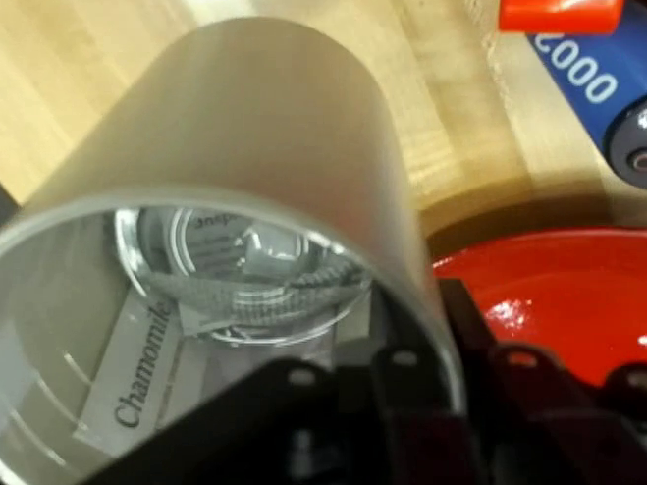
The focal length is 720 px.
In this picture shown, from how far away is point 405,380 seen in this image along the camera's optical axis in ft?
0.394

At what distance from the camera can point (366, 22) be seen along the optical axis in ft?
0.929

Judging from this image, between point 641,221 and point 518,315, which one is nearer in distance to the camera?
point 641,221

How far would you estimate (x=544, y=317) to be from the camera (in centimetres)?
35.6

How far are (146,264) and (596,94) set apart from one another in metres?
0.151

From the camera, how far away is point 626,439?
9.9cm

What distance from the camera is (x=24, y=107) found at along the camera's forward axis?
0.363 m

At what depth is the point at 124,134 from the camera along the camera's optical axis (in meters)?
0.141

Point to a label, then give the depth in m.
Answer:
[136, 366], 0.193 m

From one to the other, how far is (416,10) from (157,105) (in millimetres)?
154

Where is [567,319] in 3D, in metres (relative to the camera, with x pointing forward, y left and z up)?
(0.354, -0.118, -0.038)

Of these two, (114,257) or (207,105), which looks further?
(114,257)

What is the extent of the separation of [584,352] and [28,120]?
1.011ft

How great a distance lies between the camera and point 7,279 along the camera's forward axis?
5.86 inches

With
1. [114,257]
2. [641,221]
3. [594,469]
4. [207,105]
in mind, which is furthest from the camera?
[641,221]

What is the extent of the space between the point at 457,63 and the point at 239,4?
0.298 feet

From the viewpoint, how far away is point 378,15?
0.280 metres

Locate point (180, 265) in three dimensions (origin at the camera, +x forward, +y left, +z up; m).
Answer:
(0.213, 0.043, -0.007)
